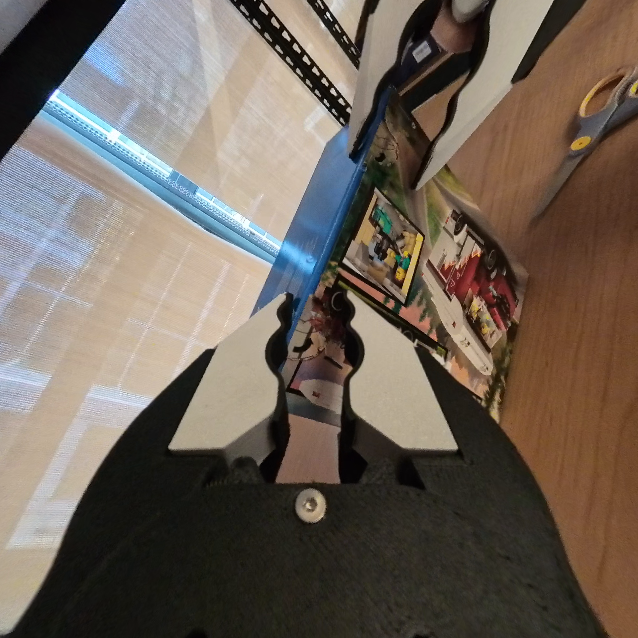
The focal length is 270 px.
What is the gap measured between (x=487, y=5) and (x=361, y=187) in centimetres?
10.4

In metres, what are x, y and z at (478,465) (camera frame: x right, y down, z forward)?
(0.036, 0.033, 0.060)

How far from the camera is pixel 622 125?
0.990 feet

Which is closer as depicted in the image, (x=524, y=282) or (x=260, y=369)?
(x=260, y=369)

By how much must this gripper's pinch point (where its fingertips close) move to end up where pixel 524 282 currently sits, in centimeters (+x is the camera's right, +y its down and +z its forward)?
(23.6, -2.8, 15.5)

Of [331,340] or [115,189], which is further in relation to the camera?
[115,189]

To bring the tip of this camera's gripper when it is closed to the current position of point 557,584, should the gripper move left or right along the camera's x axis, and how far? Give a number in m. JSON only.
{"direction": "right", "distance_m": 0.040}

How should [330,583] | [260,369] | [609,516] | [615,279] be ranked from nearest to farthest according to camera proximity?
[330,583] < [260,369] < [609,516] < [615,279]

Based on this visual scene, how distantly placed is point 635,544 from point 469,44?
35.7 cm

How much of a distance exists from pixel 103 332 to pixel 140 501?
0.504 m

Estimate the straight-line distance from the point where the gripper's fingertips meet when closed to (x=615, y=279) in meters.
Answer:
0.300

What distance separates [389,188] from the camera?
0.569ft

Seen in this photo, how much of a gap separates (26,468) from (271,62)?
0.898m

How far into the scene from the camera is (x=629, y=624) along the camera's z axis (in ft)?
0.583

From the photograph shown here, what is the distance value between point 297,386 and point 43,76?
604 mm

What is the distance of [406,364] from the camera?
0.087 m

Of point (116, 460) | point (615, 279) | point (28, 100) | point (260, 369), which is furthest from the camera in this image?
point (28, 100)

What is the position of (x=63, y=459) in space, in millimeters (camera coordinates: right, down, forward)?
(-396, 218, 416)

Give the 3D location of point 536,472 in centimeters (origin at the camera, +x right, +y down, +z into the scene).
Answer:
(19.6, 13.8, 24.1)

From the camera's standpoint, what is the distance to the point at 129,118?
46.4 cm

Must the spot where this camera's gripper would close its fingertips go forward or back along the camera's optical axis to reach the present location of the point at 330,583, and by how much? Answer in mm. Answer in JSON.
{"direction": "back", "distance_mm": 112}

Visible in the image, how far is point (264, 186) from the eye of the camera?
611 mm

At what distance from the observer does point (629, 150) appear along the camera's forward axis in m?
0.288

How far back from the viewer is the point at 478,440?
0.065 m

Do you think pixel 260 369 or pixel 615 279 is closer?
pixel 260 369

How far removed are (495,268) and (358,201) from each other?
0.599 feet

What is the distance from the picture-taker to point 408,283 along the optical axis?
18.7cm
